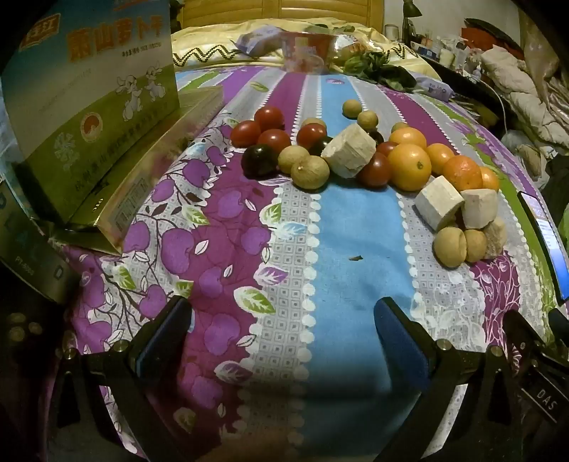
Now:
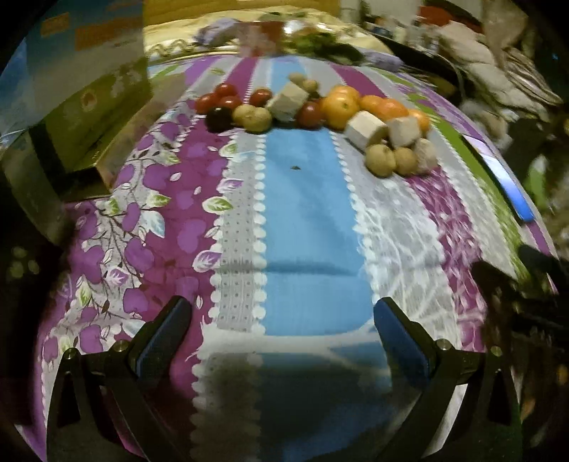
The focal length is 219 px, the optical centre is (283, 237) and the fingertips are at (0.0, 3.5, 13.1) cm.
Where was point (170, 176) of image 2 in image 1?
[194, 247]
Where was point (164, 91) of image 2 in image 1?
[196, 108]
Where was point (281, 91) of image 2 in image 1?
[345, 138]
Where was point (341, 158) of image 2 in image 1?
[407, 241]
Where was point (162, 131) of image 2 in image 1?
[185, 174]
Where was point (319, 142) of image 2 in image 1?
[384, 212]
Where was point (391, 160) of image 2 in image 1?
[462, 249]
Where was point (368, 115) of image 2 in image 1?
[445, 183]
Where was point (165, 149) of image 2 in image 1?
[188, 203]
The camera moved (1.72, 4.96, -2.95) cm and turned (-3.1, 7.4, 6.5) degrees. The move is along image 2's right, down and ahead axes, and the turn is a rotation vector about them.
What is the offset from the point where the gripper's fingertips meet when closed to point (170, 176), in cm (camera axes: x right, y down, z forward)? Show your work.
Same point in image 1: (194, 247)
Lens distortion: too large to triangulate
Depth by eye ≈ 13.8 cm
Right of the camera ≈ -8.2 cm
Down from the camera ≈ -4.3 cm
From the fingertips = (right, down, depth) − fingertips = (-8.2, -4.3, 13.8) − (0.0, 3.5, 13.1) = (-8.2, -7.8, 0.7) cm
Between the fingers? no
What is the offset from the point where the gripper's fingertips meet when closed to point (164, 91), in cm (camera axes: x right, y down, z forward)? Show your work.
Same point in image 1: (196, 108)
Lens distortion: too large to triangulate
Depth by eye ≈ 18.8 cm
Right of the camera ≈ -14.2 cm
Down from the camera ≈ -17.2 cm
From the fingertips = (right, down, depth) − fingertips = (-14.2, -17.2, 18.8) − (0.0, 3.5, 13.1) = (-14.2, -20.7, 5.7) cm
Between the fingers? no
